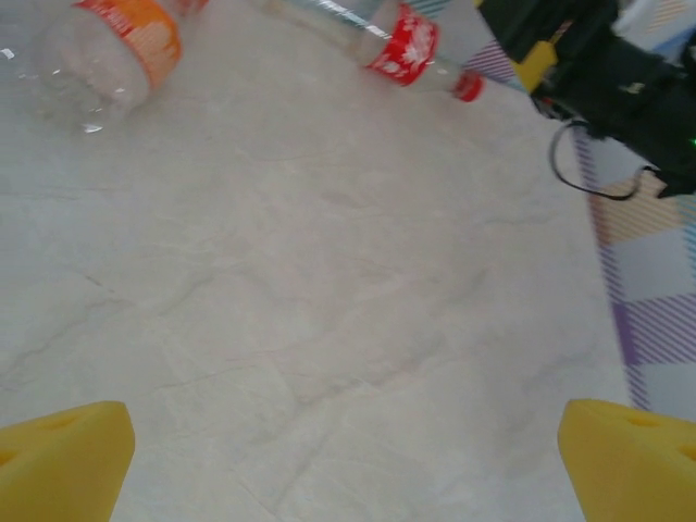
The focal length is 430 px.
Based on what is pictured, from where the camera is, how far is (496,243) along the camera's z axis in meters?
0.46

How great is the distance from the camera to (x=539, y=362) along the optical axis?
0.45 meters

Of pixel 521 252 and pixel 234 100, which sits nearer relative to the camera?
pixel 234 100

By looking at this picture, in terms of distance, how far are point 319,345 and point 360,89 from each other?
0.24 m

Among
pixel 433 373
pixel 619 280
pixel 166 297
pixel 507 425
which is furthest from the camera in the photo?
pixel 619 280

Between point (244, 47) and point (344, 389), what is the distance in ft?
0.93

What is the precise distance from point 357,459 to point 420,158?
282 mm

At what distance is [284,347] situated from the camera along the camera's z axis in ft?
1.00

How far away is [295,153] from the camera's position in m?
0.35

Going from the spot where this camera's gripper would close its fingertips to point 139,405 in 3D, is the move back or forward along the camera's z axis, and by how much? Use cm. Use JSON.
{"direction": "forward", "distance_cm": 15.7}

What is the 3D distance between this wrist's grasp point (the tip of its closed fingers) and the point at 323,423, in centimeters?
23.0

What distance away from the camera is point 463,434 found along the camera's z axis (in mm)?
375

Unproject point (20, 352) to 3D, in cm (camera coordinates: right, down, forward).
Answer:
(-17.2, 4.8, 22.5)

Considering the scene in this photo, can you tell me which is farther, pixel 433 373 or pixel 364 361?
pixel 433 373

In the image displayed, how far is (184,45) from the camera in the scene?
12.46 inches

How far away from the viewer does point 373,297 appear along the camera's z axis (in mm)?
357

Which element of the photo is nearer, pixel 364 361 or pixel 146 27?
pixel 146 27

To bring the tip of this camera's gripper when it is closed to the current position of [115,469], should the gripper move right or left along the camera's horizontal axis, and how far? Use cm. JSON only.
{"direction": "left", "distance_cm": 4.7}

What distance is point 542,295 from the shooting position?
19.04 inches

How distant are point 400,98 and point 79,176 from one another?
0.988 ft

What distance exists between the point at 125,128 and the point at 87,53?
0.06 metres

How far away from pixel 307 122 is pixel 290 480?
0.905 feet

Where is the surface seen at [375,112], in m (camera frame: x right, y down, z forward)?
(0.032, -0.143, 0.407)

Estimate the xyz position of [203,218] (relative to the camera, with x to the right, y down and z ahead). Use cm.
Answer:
(-9.5, -3.1, 29.5)

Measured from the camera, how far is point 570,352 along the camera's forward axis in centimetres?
48.8

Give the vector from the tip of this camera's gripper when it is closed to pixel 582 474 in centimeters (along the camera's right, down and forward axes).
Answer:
(4.8, 0.8, -0.7)

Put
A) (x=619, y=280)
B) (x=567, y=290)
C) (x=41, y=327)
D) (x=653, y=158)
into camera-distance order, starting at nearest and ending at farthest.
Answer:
(x=41, y=327), (x=653, y=158), (x=567, y=290), (x=619, y=280)
